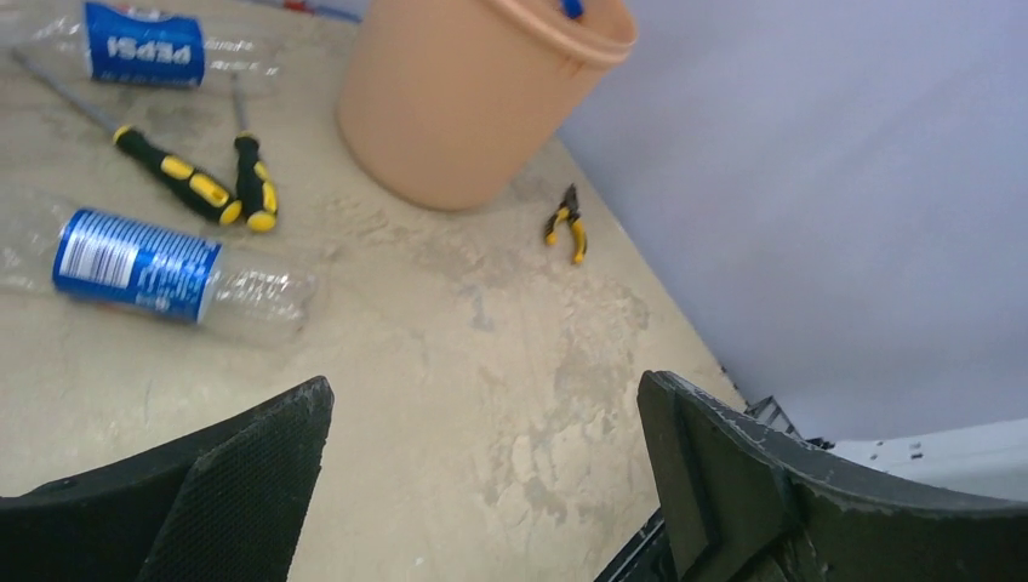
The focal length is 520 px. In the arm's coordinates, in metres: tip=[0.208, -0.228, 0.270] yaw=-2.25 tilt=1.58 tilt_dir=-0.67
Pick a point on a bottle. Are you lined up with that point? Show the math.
Bottle: at (84, 254)
Where the gripper would land, going straight down: (271, 581)
Offset right in the image ≈ -0.164 m
Offset up in the image ≈ 0.138 m
Image right, in the arm's axes = (cos(yaw), sin(yaw)) = (cos(-2.25), sin(-2.25)) = (-0.628, -0.778)
Image up, in the arm's axes = (-sin(yaw), cos(yaw)) = (0.778, -0.628)
Move = offset right · image right + offset up · image up = -0.164 · (-0.628, -0.778) + 0.138 · (0.778, -0.628) = (0.210, 0.041) m
Target = tip + move = (0.208, -0.228) + (0.210, 0.041) = (0.418, -0.187) m
Length of the move = √(0.210² + 0.041²) = 0.214 m
Lined up (within 0.02 m)? 0.214 ≥ 0.02, so no
